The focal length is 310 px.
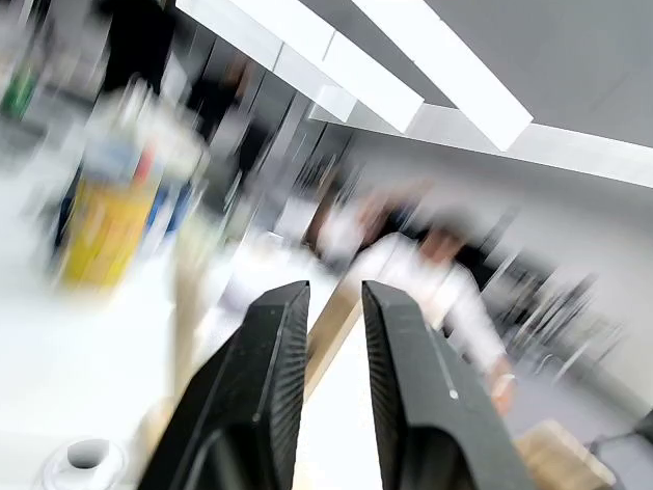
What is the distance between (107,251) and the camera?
0.490 meters

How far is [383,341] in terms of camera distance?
0.209ft

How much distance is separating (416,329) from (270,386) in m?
0.032

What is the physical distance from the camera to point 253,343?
0.064m

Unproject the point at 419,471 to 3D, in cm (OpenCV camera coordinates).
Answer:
(1.6, 3.9, 5.1)

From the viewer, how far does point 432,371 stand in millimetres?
57

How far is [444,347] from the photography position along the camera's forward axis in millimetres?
61

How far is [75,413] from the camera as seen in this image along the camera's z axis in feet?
1.101

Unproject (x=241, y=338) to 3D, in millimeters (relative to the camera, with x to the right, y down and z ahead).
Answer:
(-18, 20, 65)

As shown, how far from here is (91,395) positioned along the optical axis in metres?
0.369

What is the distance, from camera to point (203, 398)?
2.17 inches

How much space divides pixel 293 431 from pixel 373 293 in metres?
0.037

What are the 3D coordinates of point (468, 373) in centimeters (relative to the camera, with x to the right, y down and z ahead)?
(2.7, 2.4, 5.7)

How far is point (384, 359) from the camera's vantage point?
6.1 centimetres
